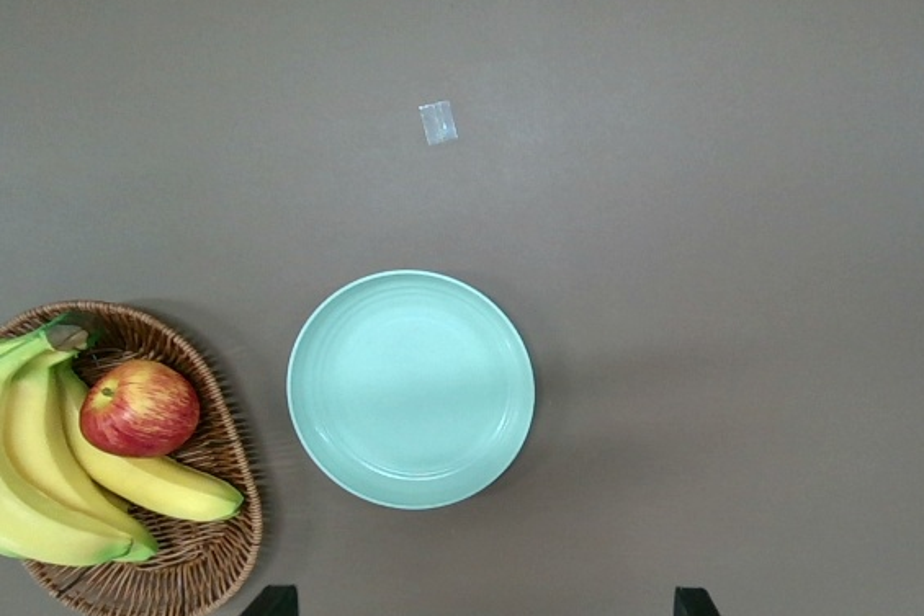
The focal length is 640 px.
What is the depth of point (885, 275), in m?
0.524
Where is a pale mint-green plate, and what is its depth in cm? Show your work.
Location: (409, 371)
Edges: (288, 390), (533, 390)
Size in pixels = 533 − 288 = 245 px
Real size ≈ 19.8 cm
Distance = focal length × real size ÷ size in pixels = 640 × 19.8 ÷ 245 = 51.7 cm
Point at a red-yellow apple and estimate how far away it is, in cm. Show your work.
Location: (139, 412)
Edges: (139, 360), (139, 456)
Size in pixels = 456 − 360 = 96 px
Real size ≈ 7.2 cm
Distance = focal length × real size ÷ size in pixels = 640 × 7.2 ÷ 96 = 48.0 cm
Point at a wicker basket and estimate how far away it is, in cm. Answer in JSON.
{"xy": [201, 566], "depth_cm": 54.0}
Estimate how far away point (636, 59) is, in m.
0.489
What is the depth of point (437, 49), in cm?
48.4
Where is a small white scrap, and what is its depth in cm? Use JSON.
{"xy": [437, 118], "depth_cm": 49.3}
